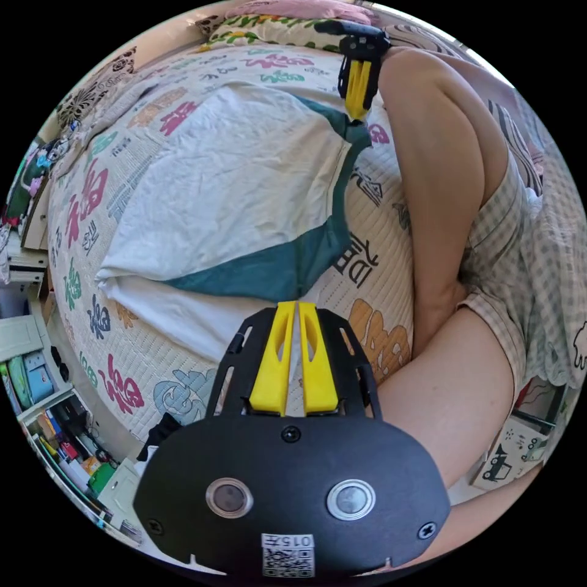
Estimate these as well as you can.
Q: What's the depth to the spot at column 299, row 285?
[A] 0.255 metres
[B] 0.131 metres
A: A
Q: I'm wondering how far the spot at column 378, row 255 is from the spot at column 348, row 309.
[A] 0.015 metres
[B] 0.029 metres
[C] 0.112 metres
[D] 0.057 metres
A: C
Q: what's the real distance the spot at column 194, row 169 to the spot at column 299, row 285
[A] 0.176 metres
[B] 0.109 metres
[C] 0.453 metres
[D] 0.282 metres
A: D
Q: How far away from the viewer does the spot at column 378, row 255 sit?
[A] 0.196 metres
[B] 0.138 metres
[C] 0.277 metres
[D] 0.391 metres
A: C
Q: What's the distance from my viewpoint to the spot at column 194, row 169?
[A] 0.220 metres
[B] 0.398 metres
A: A
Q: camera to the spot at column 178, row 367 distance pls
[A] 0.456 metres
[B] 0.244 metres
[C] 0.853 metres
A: B
